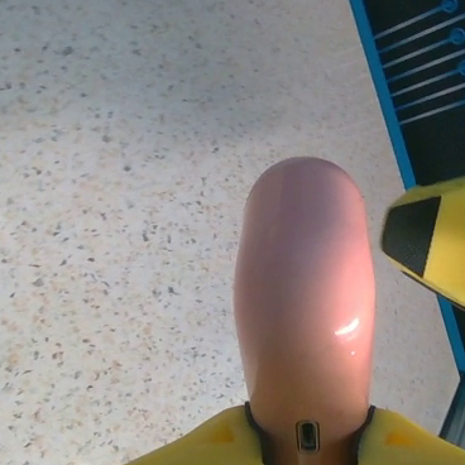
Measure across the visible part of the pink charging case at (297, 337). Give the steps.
Physical size ≈ 2.0 cm
Endpoints: (238, 337), (373, 337)
Size in the image = 373 - 238 = 135 px
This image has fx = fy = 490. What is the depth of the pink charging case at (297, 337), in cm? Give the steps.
Depth = focal length × physical size / size in the image = 490 × 2.0 / 135 = 7.3 cm
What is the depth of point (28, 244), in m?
0.206
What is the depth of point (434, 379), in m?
0.561
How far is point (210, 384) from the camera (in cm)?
27.8
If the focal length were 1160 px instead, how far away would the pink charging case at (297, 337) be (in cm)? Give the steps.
Depth = focal length × physical size / size in the image = 1160 × 2.0 / 135 = 17.2 cm
